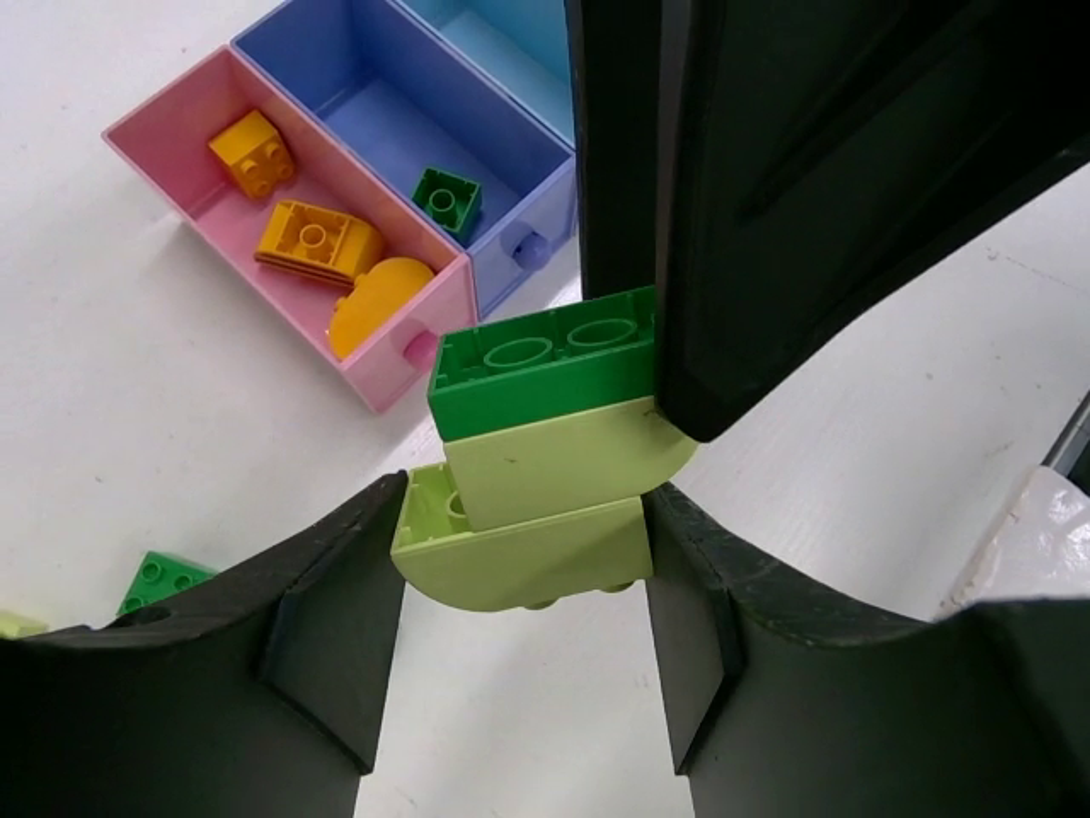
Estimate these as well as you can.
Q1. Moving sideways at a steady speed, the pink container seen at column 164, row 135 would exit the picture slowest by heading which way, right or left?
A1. right

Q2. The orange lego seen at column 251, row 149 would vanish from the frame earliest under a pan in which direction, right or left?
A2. right

